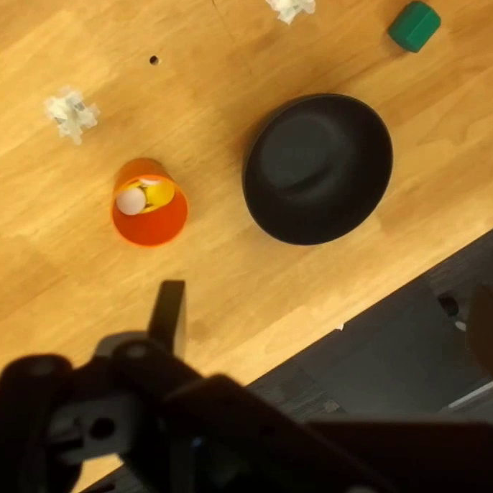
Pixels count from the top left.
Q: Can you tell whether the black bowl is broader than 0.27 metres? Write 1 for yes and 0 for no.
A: 0
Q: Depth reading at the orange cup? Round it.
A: About 0.54 metres
